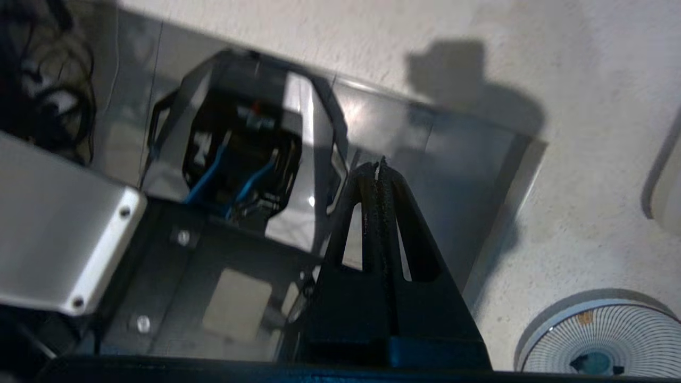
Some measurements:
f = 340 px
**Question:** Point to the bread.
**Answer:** Not in view

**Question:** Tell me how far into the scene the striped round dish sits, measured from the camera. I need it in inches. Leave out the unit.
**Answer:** 14.7

